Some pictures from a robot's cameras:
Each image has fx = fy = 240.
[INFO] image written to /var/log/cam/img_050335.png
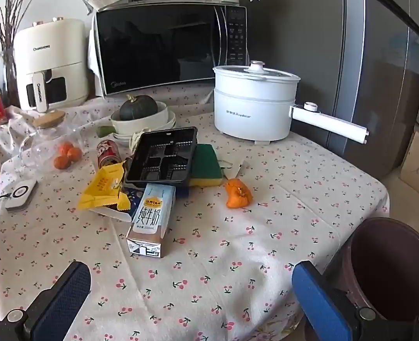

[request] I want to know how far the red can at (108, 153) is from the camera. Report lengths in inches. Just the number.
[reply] 18.2
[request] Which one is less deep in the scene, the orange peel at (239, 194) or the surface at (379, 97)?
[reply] orange peel at (239, 194)
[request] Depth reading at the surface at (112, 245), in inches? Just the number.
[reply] 12.5
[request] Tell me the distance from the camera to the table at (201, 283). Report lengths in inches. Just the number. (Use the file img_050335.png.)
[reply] 10.7
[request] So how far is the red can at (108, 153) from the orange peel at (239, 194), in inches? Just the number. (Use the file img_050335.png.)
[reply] 11.0
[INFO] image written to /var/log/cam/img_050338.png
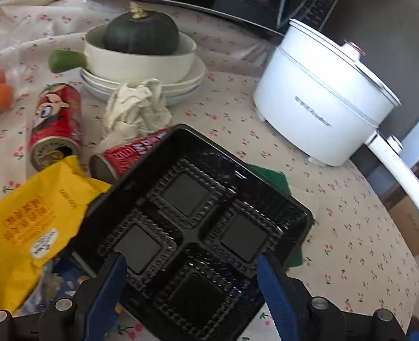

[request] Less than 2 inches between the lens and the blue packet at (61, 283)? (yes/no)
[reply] no
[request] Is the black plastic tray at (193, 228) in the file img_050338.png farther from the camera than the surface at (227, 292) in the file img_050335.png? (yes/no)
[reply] no
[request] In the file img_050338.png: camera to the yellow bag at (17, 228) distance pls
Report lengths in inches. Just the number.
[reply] 4.3
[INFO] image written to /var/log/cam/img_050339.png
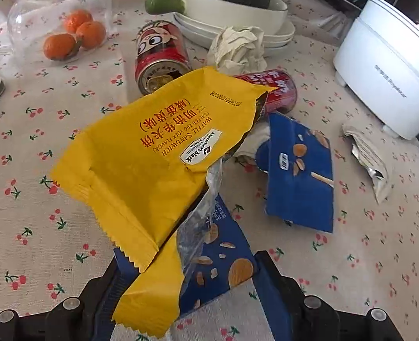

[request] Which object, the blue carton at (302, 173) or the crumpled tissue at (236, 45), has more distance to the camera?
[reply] crumpled tissue
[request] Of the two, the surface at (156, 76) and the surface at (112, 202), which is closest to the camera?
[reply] surface at (112, 202)
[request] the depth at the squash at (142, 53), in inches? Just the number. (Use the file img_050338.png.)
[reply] 10.0
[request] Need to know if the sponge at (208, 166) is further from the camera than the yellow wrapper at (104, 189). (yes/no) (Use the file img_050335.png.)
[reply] yes
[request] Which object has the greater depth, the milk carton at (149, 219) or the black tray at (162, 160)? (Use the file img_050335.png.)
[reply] black tray
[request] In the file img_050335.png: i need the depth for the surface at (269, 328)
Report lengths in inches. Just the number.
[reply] 12.8
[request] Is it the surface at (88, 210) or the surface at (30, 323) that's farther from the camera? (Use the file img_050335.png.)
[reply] surface at (88, 210)
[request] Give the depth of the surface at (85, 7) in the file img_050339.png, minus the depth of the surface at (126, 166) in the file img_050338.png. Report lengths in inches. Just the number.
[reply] 2.6
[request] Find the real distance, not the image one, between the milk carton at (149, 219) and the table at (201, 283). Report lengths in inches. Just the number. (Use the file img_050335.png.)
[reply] 4.5
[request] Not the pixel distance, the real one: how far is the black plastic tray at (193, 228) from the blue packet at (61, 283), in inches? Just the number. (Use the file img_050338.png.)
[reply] 3.6
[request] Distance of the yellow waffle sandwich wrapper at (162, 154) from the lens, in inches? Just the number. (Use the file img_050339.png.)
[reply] 4.1
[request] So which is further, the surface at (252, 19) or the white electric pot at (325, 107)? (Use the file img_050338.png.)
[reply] surface at (252, 19)
